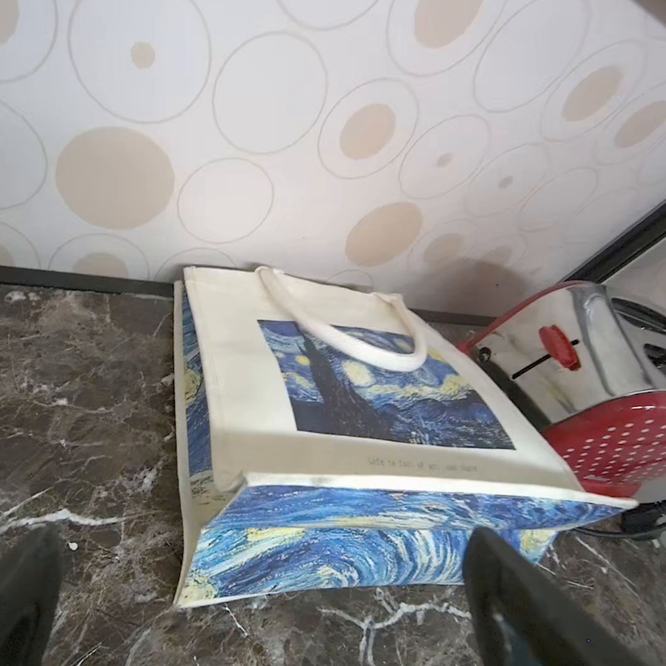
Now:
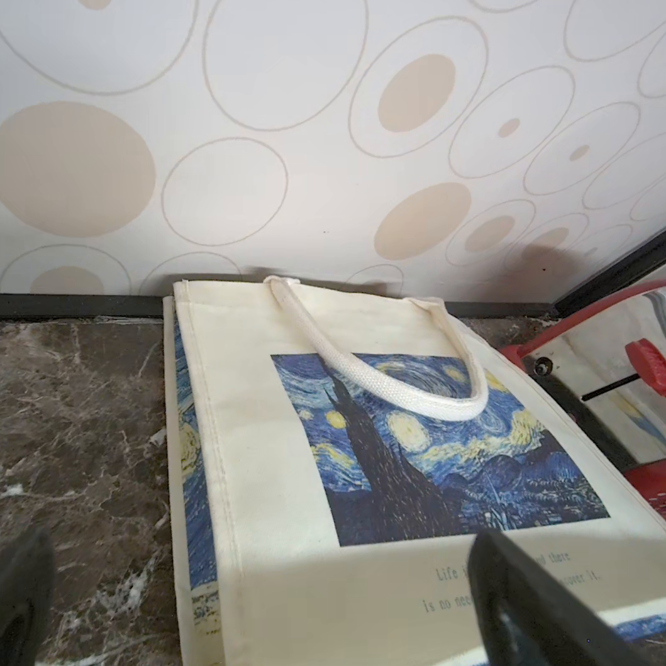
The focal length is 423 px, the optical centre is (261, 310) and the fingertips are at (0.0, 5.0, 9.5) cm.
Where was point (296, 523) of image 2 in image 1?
[266, 412]
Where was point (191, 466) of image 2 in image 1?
[193, 397]
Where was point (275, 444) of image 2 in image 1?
[255, 368]
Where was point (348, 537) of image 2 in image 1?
[303, 426]
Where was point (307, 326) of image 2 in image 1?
[287, 301]
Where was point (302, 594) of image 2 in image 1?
[267, 449]
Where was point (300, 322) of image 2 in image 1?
[282, 299]
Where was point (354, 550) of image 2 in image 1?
[307, 434]
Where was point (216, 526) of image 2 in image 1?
[210, 408]
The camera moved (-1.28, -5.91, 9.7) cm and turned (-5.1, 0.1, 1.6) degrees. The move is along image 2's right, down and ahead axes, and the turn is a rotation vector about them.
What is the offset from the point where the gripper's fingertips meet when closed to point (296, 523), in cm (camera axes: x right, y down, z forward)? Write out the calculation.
Match in image 1: (266, 412)
Lens distortion: small
Corrected for the turn = (266, 412) rotated by (5.1, -0.1, -1.6) degrees = (267, 373)
Shift in y = 373 − 523 = -150 px
Pixels from centre = 373 − 310 = 63 px
Depth = (focal length × move down − pixels from centre × move ahead) ÷ shift = (423 × (-5.91) − 63 × 9.7) ÷ (-150) = (-2499.93 − 611.1) ÷ (-150) = -3111.03 ÷ (-150) = 20.7 cm
Right of the camera ≈ 1.7 cm
Down from the camera ≈ 9.8 cm
Offset = (right, down, depth) − fingertips = (1.7, 9.8, 20.7) − (0.0, 5.0, 9.5) = (1.7, 4.8, 11.2) cm
Between the fingers? no
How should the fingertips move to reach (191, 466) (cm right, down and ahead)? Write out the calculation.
Match in image 1: (193, 397)
Lens distortion: small
Corrected for the turn = (193, 397) rotated by (5.1, -0.1, -1.6) degrees = (195, 360)
Shift in y = 360 − 466 = -106 px
Pixels from centre = 360 − 310 = 50 px
Depth = (focal length × move down − pixels from centre × move ahead) ÷ shift = (423 × (-5.91) − 50 × 9.7) ÷ (-106) = (-2499.93 − 485) ÷ (-106) = -2984.93 ÷ (-106) = 28.2 cm
Right of the camera ≈ -4.7 cm
Down from the camera ≈ 9.7 cm
Offset = (right, down, depth) − fingertips = (-4.7, 9.7, 28.2) − (0.0, 5.0, 9.5) = (-4.7, 4.7, 18.7) cm
Between the fingers? no
